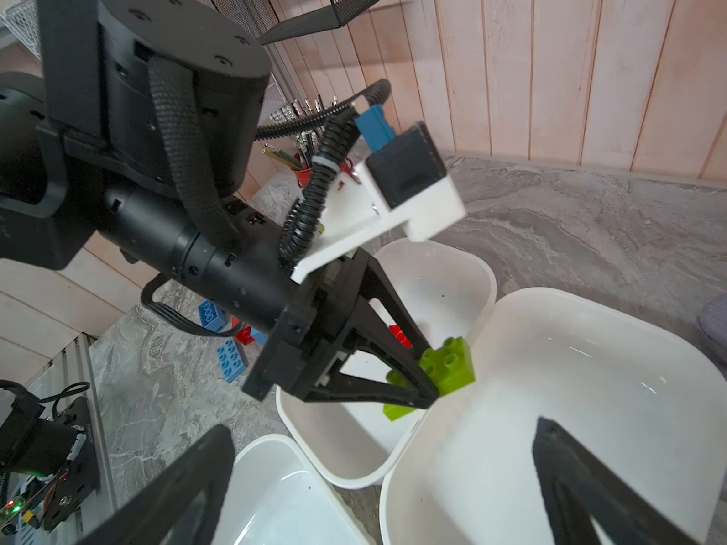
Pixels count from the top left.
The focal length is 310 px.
* **the blue brick at (231, 355) horizontal side vs hand:** Left
* **the blue brick at (231, 355) offset from fingertips along pointing direction:** 29.3 cm
